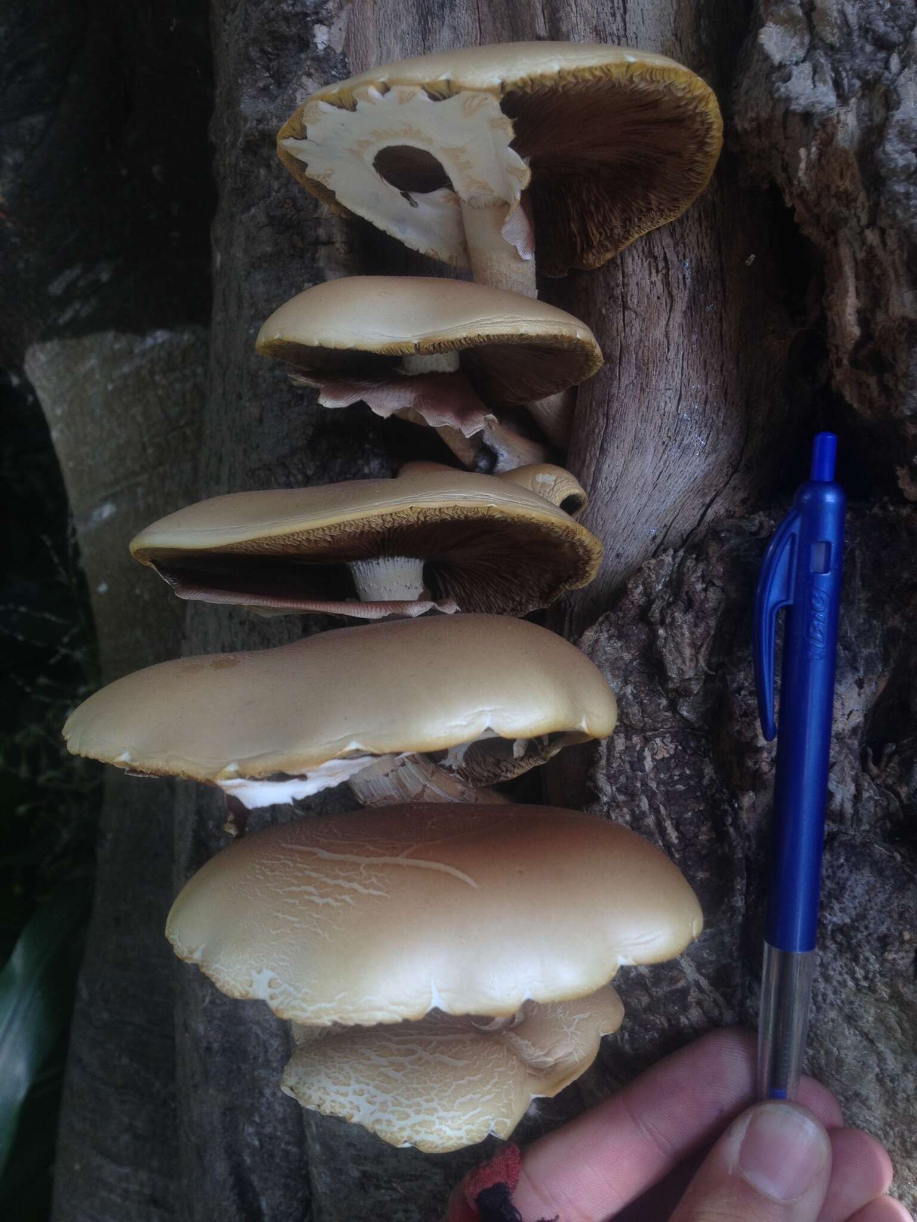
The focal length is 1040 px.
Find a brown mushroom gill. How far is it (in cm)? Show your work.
Location: (333, 564)
Opposite edges: (160, 574), (586, 560)
Size in the image = √((586 - 160)² + (574 - 560)²) = 426 px
Real size ≈ 8.6 cm
Depth = focal length × real size / size in the image = 1040 × 8.6 / 426 = 21.0 cm
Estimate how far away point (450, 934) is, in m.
0.16
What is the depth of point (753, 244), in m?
0.23
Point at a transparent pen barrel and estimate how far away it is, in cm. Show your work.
Location: (782, 1021)
Opposite edges: (777, 1098), (788, 951)
Size in the image = √((788 - 777)² + (1098 - 951)²) = 147 px
Real size ≈ 2.7 cm
Depth = focal length × real size / size in the image = 1040 × 2.7 / 147 = 19.1 cm
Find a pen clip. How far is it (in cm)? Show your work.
Location: (769, 607)
Opposite edges: (765, 737), (791, 510)
Size in the image = √((791 - 765)² + (737 - 510)²) = 228 px
Real size ≈ 4.2 cm
Depth = focal length × real size / size in the image = 1040 × 4.2 / 228 = 19.2 cm
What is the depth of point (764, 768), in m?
0.20
